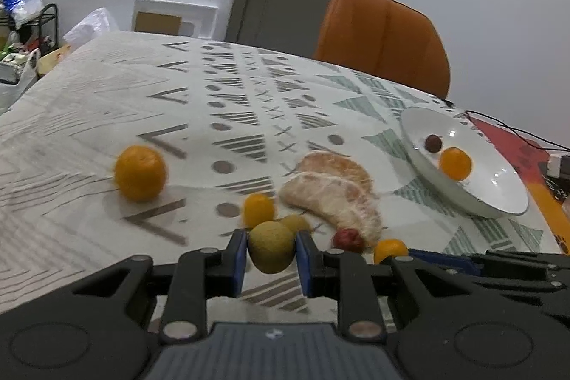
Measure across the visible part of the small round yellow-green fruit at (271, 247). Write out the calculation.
Physical size ≈ 2.4 cm
Endpoints: (271, 221), (271, 274)
Apparent size = 274 - 221 = 53 px
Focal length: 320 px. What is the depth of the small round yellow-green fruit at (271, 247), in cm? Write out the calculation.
Depth = focal length * physical size / apparent size = 320 * 2.4 / 53 = 14.5 cm
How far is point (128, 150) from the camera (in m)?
0.203
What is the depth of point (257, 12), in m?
1.594
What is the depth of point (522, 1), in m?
0.791
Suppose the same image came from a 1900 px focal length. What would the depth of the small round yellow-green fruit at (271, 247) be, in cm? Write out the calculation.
Depth = focal length * physical size / apparent size = 1900 * 2.4 / 53 = 86.0 cm
